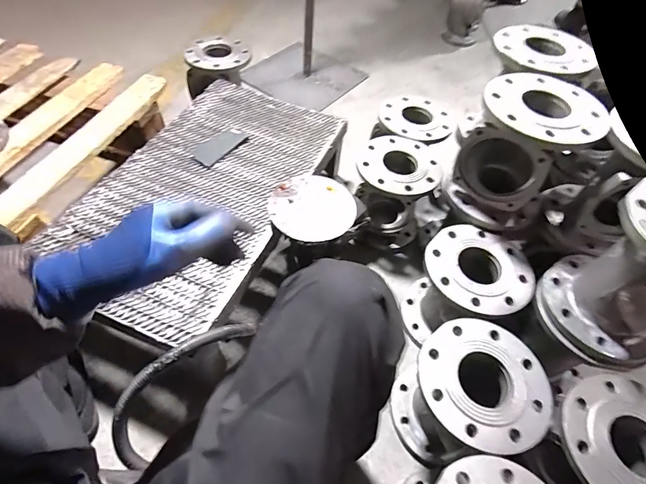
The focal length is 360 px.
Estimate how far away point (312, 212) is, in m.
0.708
